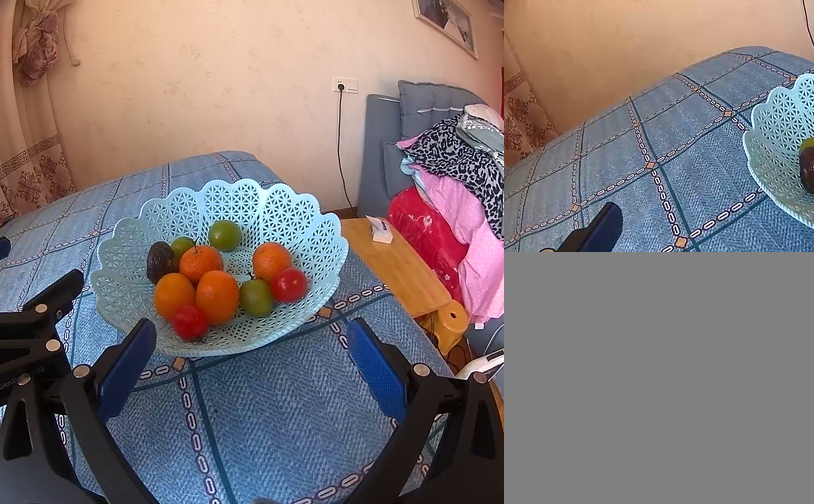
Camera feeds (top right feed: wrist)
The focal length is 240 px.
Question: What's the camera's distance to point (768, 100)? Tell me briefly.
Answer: 9.0 inches or so.

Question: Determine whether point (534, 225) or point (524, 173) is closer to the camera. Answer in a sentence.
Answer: Point (534, 225) is nearer the lens.

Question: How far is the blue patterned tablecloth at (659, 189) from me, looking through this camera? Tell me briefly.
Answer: Estimated at 11.0 inches.

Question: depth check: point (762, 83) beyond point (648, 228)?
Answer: yes

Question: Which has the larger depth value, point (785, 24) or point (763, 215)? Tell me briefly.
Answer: Probably point (785, 24).

